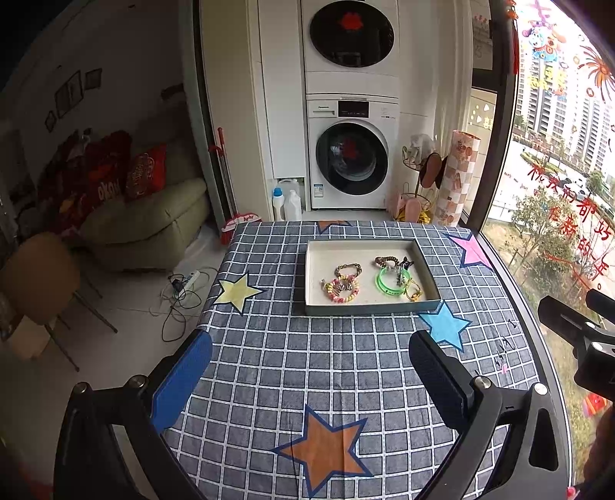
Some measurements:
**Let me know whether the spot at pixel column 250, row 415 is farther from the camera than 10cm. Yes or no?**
yes

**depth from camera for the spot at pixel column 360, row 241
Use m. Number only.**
0.603

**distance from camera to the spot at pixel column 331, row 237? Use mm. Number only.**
662

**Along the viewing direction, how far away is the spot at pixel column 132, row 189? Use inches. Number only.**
50.6

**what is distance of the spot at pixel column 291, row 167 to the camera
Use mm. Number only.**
1568

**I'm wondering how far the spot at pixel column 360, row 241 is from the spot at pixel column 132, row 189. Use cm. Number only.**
162.9

